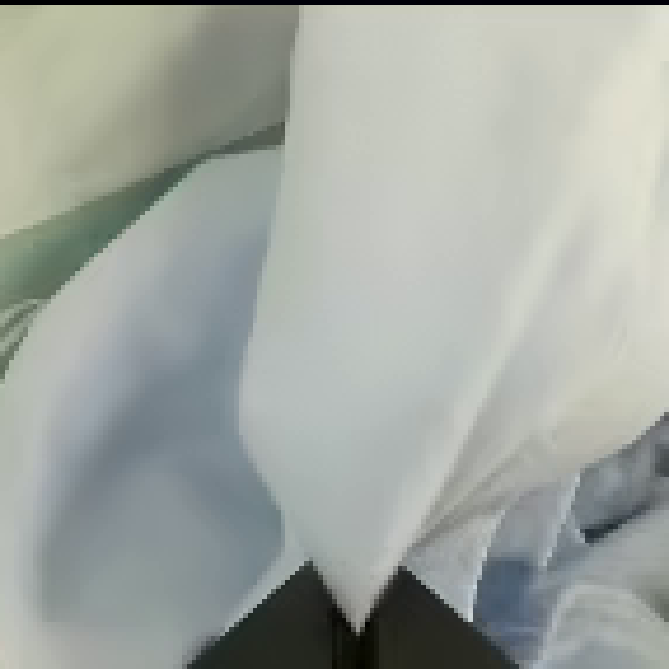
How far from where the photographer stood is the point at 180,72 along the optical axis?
251mm

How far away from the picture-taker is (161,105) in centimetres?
25.0

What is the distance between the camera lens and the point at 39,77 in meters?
0.234

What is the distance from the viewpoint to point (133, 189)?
0.251m

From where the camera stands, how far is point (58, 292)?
0.811 ft

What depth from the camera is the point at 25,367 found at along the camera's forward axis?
0.241m

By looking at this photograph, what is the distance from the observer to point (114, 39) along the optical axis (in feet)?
0.790

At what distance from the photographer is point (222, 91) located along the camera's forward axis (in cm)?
25.7

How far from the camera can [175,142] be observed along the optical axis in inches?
10.00
